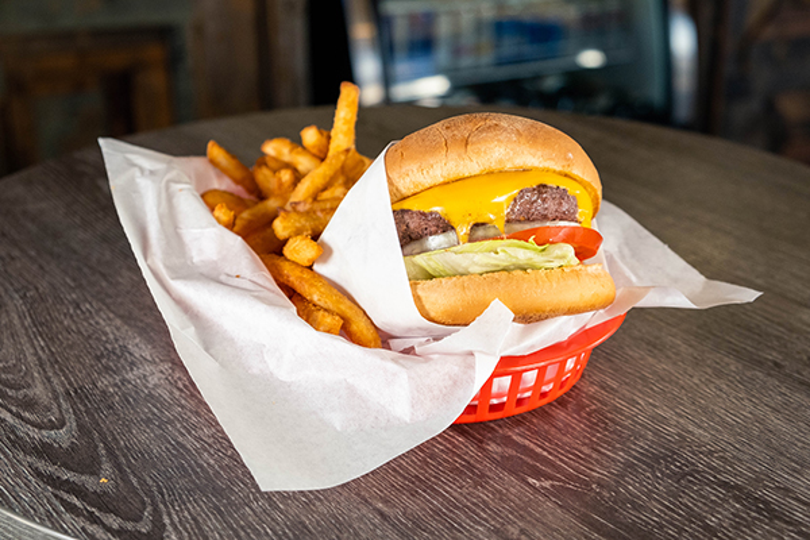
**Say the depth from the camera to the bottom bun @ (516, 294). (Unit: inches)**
It's about 21.0 in away.

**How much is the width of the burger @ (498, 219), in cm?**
Somewhere near 11.4 cm.

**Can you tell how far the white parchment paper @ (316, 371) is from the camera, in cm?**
The white parchment paper @ (316, 371) sits about 51.5 cm away.

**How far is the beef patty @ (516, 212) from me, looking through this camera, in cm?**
The camera is 55.0 cm from the beef patty @ (516, 212).

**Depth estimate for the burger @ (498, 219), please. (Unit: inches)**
Maybe 21.5 in.

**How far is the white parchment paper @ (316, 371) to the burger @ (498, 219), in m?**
It's about 0.119 m.

